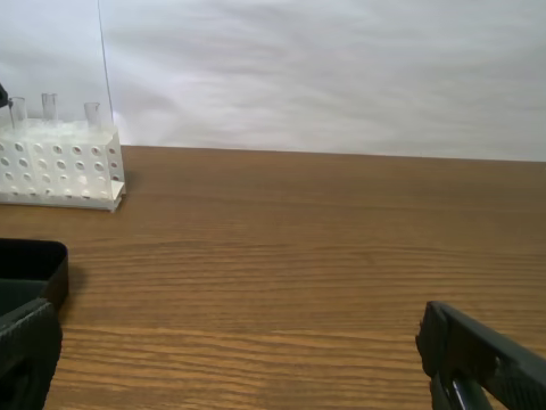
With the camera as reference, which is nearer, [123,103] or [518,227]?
[518,227]

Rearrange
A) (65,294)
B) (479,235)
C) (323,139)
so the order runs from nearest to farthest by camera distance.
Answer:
(65,294)
(479,235)
(323,139)

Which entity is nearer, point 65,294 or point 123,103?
point 65,294

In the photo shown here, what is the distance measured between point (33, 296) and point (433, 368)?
1.099 ft

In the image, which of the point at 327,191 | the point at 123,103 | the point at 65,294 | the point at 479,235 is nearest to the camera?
the point at 65,294

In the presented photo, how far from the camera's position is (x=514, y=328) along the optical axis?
349 millimetres

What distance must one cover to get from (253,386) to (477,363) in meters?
0.222

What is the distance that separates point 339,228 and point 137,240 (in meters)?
0.237

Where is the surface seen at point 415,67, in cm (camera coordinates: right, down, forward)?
(21.6, -21.0, 59.2)

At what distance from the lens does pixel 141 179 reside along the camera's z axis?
51.7 cm

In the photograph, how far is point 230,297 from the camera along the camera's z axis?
344mm

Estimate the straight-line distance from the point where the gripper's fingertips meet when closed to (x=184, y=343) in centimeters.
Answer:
22.0

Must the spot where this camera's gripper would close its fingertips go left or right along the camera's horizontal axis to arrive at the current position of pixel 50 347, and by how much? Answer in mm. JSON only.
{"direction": "left", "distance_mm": 48}

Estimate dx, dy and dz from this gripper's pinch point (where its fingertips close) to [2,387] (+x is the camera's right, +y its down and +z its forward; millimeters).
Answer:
(-49, 8, -25)

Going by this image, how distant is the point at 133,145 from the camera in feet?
2.013

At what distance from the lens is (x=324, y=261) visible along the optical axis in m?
0.403

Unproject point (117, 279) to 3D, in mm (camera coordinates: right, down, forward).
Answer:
(-150, 72, 345)

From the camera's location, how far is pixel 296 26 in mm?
543

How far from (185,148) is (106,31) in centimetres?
20.8

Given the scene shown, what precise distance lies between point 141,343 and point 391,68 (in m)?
0.523

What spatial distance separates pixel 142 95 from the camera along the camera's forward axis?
1.883ft

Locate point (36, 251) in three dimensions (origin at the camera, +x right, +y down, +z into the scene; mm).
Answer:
(-212, 41, 314)

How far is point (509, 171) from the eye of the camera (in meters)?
0.651

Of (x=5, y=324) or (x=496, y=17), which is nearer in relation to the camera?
(x=5, y=324)

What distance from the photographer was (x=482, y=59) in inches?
23.40

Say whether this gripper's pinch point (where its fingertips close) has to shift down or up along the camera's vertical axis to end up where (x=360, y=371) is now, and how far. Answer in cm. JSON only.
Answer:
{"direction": "down", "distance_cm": 9.7}
